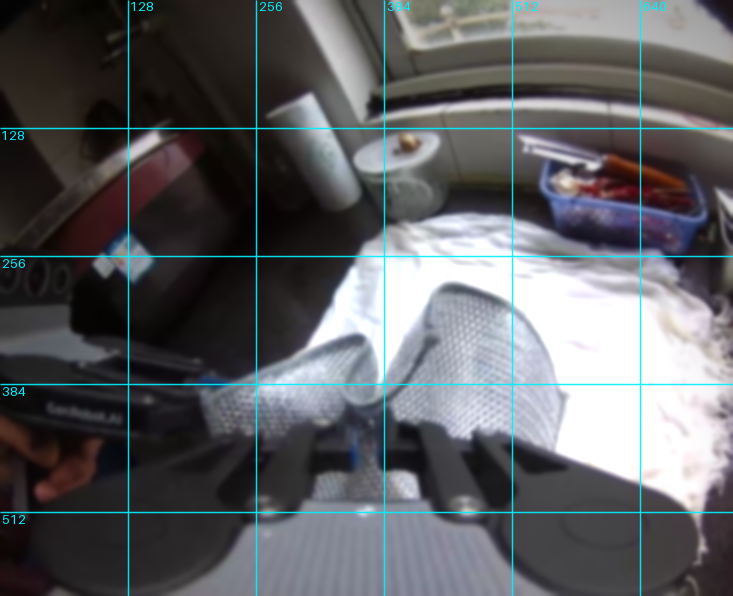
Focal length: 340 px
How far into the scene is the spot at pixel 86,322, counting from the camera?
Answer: 33.9 cm
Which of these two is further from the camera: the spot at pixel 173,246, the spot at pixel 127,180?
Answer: the spot at pixel 173,246
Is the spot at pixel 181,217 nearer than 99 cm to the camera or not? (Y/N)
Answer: Y
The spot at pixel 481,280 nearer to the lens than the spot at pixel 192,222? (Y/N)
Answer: Y
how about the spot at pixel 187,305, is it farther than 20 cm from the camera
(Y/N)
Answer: Y
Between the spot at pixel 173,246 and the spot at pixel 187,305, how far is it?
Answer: 8.9 cm
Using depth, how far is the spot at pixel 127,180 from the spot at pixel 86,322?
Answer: 19.0 cm
